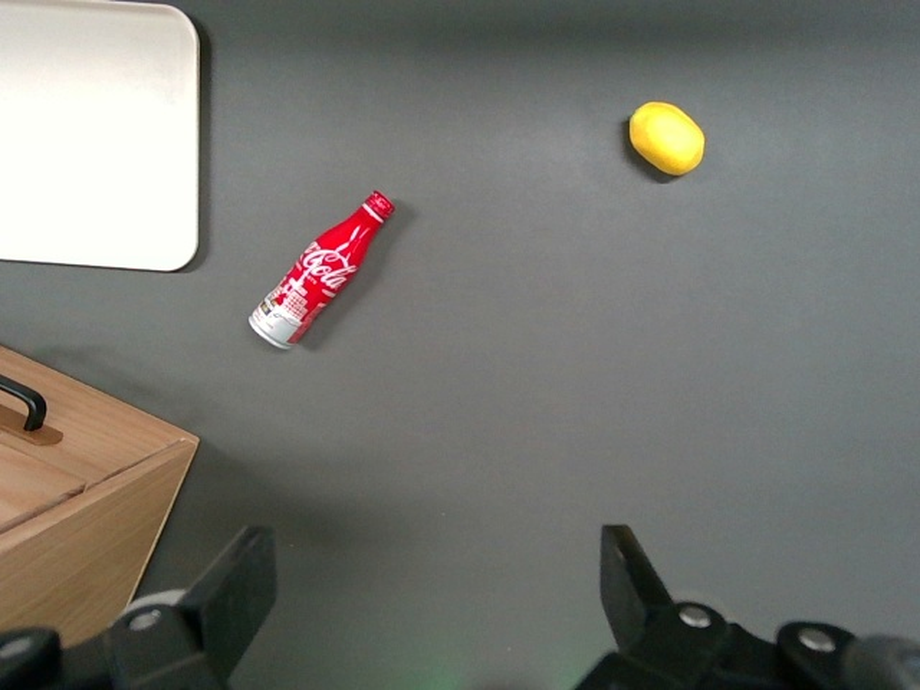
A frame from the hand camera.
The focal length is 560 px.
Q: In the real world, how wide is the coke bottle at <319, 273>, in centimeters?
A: 5.0cm.
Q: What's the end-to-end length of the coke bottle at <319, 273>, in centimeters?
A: 18.9cm.
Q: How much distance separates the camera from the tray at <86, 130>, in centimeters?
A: 58.0cm.
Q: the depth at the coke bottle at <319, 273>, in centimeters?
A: 54.0cm.
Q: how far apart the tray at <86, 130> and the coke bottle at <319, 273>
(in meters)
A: 0.306m.
